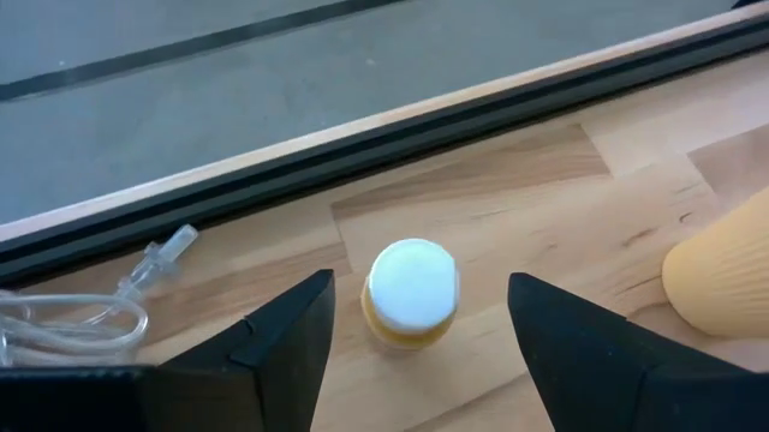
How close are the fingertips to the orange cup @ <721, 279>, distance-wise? 15.7 centimeters
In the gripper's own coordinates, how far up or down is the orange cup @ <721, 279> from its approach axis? 3.0 centimeters down
